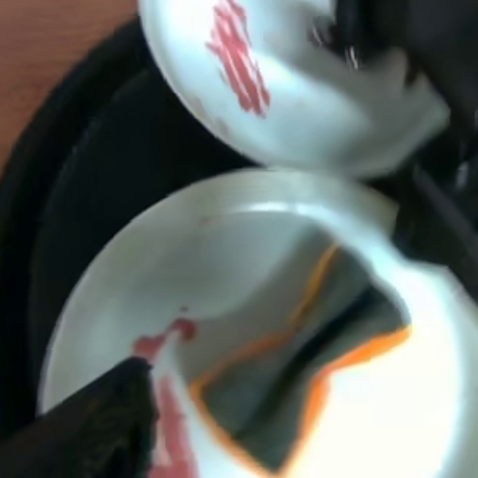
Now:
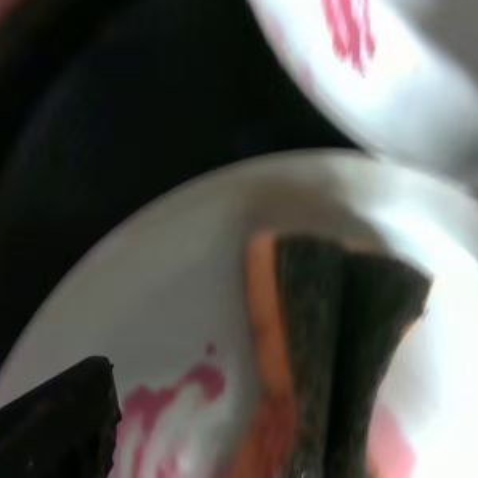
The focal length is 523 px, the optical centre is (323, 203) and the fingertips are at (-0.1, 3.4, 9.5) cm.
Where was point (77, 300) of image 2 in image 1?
[91, 287]
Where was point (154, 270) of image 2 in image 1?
[138, 263]
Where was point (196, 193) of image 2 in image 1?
[156, 211]
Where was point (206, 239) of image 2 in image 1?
[170, 240]
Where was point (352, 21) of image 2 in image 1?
[250, 83]
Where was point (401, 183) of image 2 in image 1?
[292, 182]
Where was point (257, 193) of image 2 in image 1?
[199, 205]
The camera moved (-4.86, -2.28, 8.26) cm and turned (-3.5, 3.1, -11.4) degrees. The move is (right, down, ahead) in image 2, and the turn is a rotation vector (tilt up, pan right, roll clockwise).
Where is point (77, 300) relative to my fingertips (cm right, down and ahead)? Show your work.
Same point in image 1: (91, 287)
Lens distortion: small
Corrected for the turn = (91, 287) rotated by (3.5, -3.1, 11.4) degrees = (49, 205)
Parallax in y = 205 - 300 = -95 px
Pixels from centre = 205 - 203 = 2 px
Depth = (focal length · move down - pixels from centre · move ahead) / parallax = (523 · (-2.28) - 2 · 8.26) / (-95) = (-1192.44 - 16.52) / (-95) = -1208.96 / (-95) = 12.7 cm
Right of the camera = (x - centre x) · depth / focal length = (77 - 323) · 12.7 / 523 = -6.0 cm
Down from the camera = (y - centre y) · depth / focal length = (300 - 203) · 12.7 / 523 = 2.4 cm
From the fingertips = (right, down, depth) - fingertips = (-6.0, 2.4, 12.7) - (-0.1, 3.4, 9.5) = (-5.9, -1.0, 3.2) cm
Between the fingers? no
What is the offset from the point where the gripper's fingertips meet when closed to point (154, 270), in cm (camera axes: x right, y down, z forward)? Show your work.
Same point in image 1: (138, 263)
Lens distortion: small
Corrected for the turn = (138, 263) rotated by (3.5, -3.1, 11.4) degrees = (101, 191)
Parallax in y = 191 - 270 = -79 px
Pixels from centre = 191 - 203 = -12 px
Depth = (focal length · move down - pixels from centre · move ahead) / parallax = (523 · (-2.28) - (-12) · 8.26) / (-79) = (-1192.44 - (-99.12)) / (-79) = -1093.32 / (-79) = 13.8 cm
Right of the camera = (x - centre x) · depth / focal length = (154 - 323) · 13.8 / 523 = -4.5 cm
Down from the camera = (y - centre y) · depth / focal length = (270 - 203) · 13.8 / 523 = 1.8 cm
From the fingertips = (right, down, depth) - fingertips = (-4.5, 1.8, 13.8) - (-0.1, 3.4, 9.5) = (-4.4, -1.6, 4.3) cm
Between the fingers? no
